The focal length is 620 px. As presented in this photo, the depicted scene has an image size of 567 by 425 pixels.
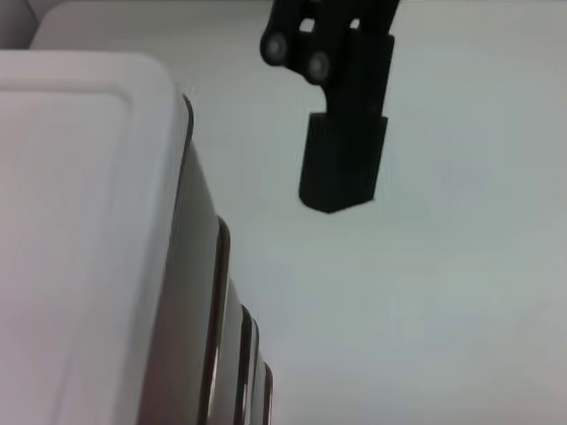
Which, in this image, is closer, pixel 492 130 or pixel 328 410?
pixel 328 410

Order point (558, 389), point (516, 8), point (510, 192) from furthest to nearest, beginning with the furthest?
point (516, 8)
point (510, 192)
point (558, 389)

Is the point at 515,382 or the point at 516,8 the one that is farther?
the point at 516,8

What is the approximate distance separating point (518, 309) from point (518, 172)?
12.3 cm

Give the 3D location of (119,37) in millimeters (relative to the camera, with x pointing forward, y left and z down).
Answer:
(615, 160, -171)

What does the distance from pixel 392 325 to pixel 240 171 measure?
0.183 meters

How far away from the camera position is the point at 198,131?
552mm

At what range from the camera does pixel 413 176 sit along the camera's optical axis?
0.511 metres

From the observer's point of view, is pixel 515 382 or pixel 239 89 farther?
pixel 239 89

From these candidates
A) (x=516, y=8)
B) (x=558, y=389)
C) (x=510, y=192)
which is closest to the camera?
(x=558, y=389)

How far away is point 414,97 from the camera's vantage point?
1.823 ft

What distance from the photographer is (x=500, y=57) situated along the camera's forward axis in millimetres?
575

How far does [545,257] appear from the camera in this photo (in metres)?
0.467

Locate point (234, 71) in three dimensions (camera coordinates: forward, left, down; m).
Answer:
(0.586, 0.046, -0.133)

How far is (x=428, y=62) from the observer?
1.893 ft

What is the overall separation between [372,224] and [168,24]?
0.992ft

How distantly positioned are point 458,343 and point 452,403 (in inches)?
1.68

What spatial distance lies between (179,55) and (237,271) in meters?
0.242

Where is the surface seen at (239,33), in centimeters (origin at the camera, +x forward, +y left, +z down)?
(61.1, 4.3, -17.5)

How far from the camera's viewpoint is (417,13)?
61.2 centimetres

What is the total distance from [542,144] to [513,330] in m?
0.173

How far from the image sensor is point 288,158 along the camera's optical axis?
0.529m

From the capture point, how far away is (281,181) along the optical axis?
0.518 m
